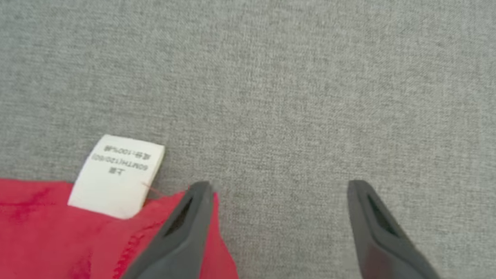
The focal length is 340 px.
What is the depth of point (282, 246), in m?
0.141
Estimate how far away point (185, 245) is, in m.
0.080
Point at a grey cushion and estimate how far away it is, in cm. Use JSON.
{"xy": [435, 62], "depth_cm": 16.6}
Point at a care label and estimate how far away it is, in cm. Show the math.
Location: (116, 176)
Opposite edges: (100, 212), (132, 139)
Apparent span = √((132 − 100)² + (212 − 139)²) = 80 px
Physical span ≈ 3.0 cm
Distance from the camera = focal length × physical span / apparent span = 340 × 3.0 / 80 = 12.8 cm
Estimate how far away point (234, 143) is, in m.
0.145
